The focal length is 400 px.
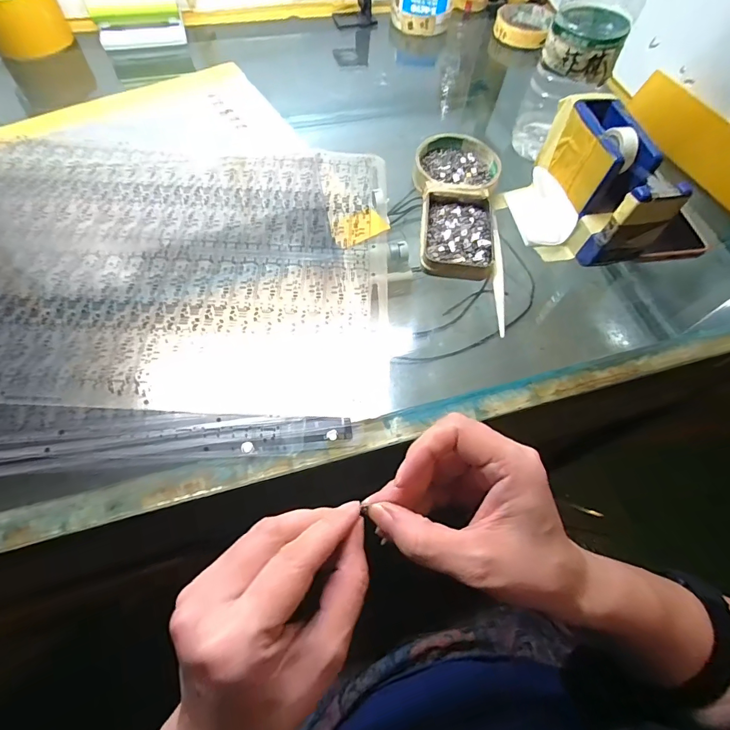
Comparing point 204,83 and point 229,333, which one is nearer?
point 229,333

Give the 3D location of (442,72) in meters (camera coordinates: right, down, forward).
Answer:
(0.132, -0.497, 0.680)

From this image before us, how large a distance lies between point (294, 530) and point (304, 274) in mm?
213

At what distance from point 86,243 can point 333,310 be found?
0.715ft

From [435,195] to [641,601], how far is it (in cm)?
33.6

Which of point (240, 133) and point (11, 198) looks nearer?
point (11, 198)

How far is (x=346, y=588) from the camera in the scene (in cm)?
18.7

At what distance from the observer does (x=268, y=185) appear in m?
0.385

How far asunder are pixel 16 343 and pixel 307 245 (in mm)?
229

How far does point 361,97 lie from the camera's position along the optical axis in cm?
68.2

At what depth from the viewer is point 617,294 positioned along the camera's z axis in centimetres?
56.6

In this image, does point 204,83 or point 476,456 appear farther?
point 204,83

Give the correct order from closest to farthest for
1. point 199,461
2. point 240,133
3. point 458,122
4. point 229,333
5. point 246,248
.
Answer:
point 199,461
point 229,333
point 246,248
point 240,133
point 458,122

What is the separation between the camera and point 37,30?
1.560 ft

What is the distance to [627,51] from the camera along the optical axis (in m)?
0.504

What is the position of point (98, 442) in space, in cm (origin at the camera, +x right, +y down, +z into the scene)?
(-17.3, 5.1, 26.1)

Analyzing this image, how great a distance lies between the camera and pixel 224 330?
306mm

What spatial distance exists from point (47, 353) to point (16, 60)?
45.3cm

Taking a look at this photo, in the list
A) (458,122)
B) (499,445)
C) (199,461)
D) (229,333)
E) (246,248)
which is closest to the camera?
(499,445)

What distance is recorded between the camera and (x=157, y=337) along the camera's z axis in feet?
0.980

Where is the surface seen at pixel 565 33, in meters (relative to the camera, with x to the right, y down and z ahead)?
(0.171, -0.283, 0.342)

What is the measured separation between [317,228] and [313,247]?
0.077ft

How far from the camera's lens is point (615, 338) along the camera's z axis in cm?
54.5
